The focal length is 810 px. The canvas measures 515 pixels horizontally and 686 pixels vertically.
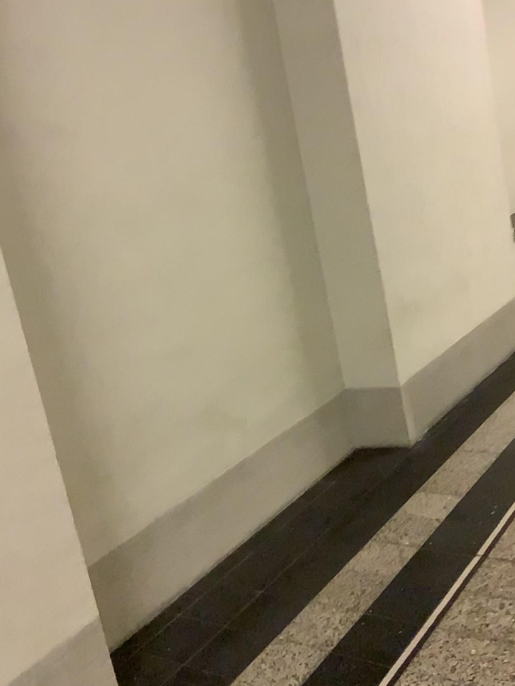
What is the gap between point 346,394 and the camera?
375 centimetres

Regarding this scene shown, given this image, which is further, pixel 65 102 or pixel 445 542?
pixel 445 542

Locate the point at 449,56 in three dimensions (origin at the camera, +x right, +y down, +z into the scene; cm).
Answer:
(104, -156, 429)

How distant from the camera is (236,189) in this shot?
3228 millimetres

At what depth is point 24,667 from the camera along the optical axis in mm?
2100

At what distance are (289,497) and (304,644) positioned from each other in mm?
1056

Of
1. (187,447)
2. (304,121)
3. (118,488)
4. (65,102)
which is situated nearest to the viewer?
(65,102)

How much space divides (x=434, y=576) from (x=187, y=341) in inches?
46.4

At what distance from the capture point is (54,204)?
251 centimetres

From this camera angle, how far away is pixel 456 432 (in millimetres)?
3764

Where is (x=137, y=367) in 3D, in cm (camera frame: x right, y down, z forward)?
(-41, 8, 278)

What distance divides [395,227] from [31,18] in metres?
1.91

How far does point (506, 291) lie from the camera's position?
4780 mm

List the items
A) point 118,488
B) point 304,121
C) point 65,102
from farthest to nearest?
point 304,121 → point 118,488 → point 65,102

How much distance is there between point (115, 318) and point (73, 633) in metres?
0.98

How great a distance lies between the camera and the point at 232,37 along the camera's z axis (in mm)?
3225

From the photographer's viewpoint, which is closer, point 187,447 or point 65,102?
point 65,102

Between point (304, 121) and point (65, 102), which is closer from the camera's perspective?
point (65, 102)

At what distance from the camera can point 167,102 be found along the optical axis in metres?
2.91

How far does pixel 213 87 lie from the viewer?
10.2 feet

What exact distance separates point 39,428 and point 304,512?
1500 mm

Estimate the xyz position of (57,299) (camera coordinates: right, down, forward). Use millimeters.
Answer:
(-616, -136, 2523)

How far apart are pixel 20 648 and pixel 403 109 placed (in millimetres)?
2880
